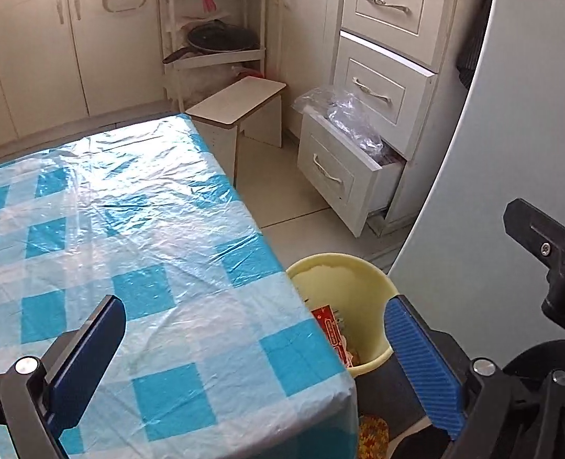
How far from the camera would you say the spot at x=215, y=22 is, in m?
It's 1.054 m away.
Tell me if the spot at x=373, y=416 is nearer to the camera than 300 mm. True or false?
false
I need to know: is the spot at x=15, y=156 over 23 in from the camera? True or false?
true
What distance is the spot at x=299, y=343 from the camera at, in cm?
It's 26.0 cm away.
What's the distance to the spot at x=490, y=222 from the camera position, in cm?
40.7 cm, roughly.
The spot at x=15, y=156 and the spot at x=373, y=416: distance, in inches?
Somewhere around 64.6 in.
